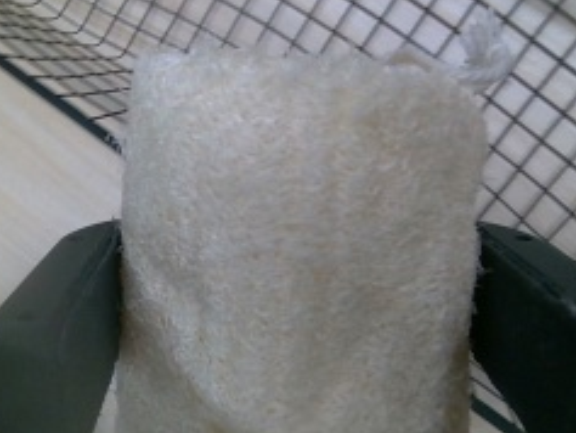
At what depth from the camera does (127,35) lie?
0.783 feet

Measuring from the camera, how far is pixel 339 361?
0.079m

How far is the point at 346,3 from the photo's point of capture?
214mm

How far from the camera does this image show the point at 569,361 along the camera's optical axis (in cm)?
7.2

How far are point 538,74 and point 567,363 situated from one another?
0.520 feet

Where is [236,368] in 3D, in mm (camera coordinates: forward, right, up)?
(79, -8, -23)

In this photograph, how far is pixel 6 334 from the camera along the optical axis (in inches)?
2.51

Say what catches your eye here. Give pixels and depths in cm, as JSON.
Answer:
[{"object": "cream loofah sponge", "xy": [295, 285], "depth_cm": 7.7}]

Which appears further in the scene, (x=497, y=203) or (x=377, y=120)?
(x=497, y=203)

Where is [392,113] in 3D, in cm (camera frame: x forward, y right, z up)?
(7.5, 1.4, 1.4)

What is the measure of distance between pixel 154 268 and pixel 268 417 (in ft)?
0.094

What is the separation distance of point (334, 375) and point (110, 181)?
0.203 metres

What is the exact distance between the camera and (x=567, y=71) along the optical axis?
0.660 feet

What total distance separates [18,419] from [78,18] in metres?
0.224

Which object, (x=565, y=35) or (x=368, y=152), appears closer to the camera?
(x=368, y=152)

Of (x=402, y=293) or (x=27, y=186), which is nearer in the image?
(x=402, y=293)

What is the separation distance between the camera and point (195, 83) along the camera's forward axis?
0.248ft

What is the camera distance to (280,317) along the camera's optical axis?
0.253 feet
